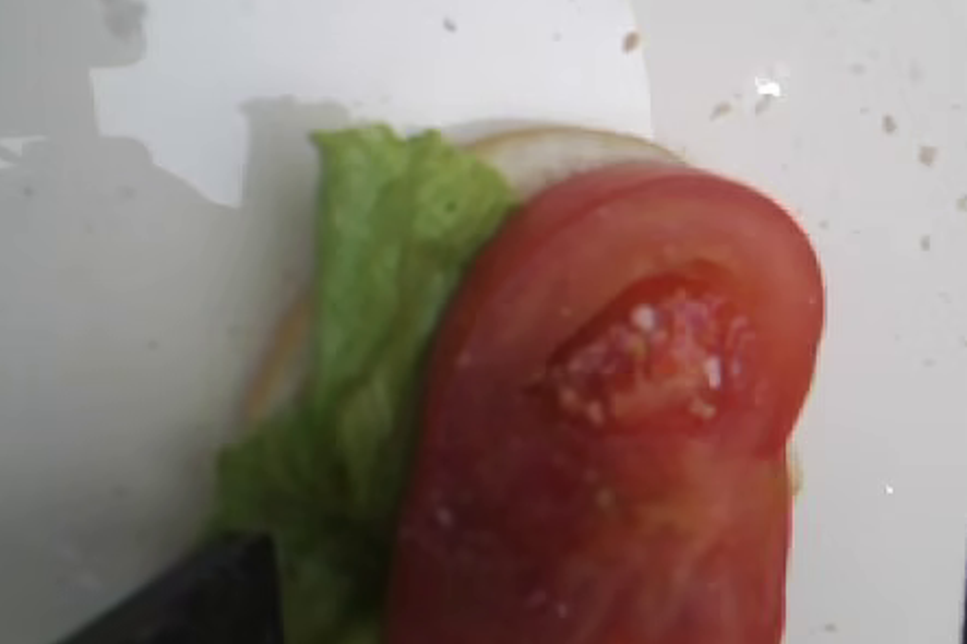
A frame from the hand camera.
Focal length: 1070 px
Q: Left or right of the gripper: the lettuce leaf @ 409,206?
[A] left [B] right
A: A
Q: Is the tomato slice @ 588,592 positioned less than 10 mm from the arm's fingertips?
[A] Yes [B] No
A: B
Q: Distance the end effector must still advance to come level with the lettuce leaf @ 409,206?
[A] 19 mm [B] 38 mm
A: A
